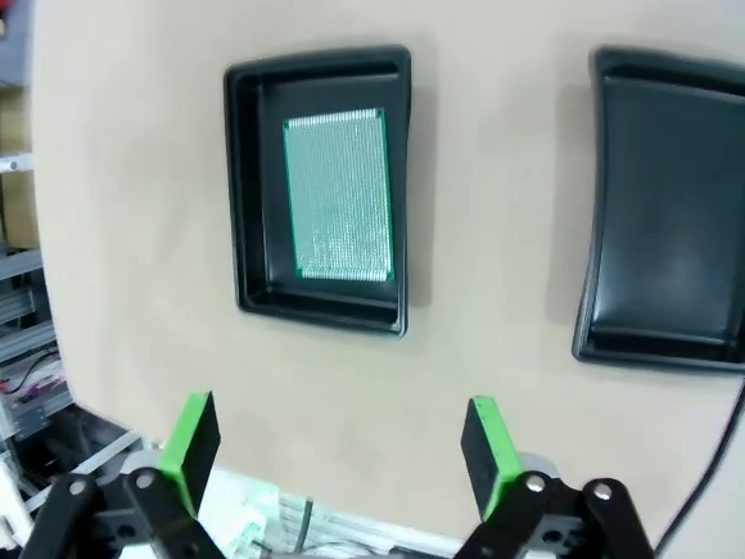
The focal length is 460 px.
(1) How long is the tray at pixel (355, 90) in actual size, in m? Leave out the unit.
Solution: 0.187
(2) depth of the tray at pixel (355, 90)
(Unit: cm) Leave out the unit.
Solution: 30.1
